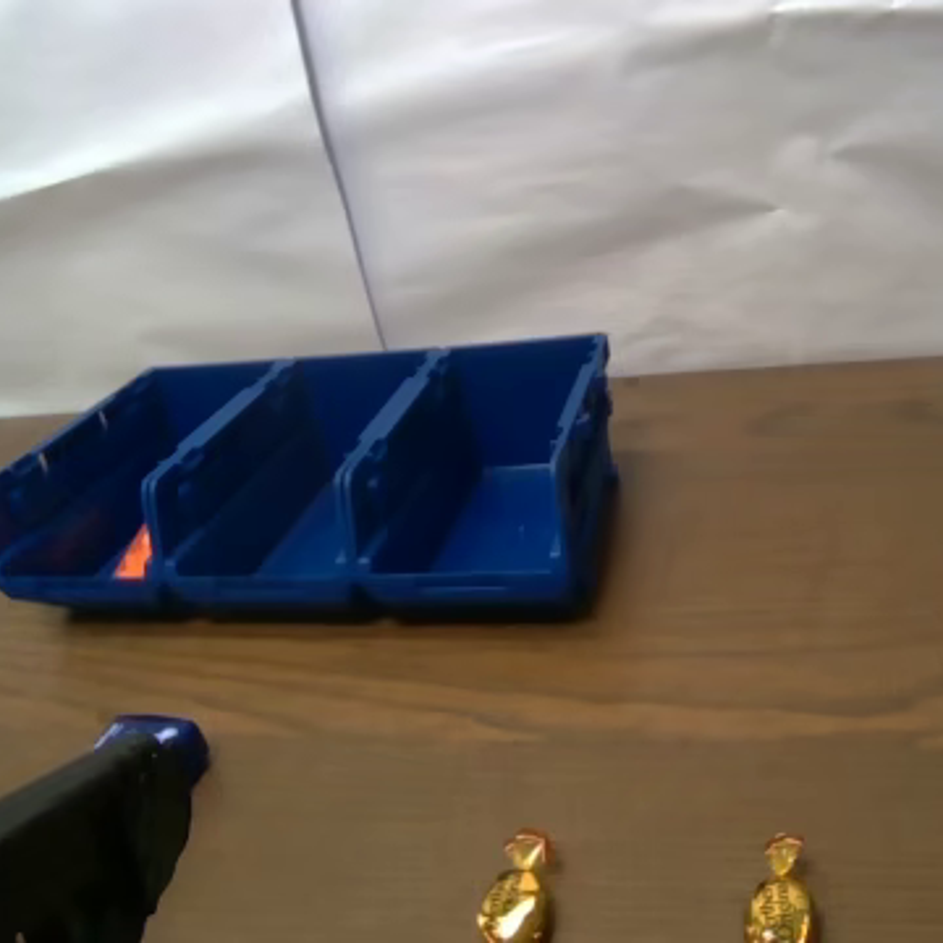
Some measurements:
[request] Along the gripper's pointing direction, how far is the fingertip plane from the tray at (506, 535)?
[reply] 12 inches.
[request] Should the hand be moved left or right to match up with the tray at (506, 535)?
[reply] Left.
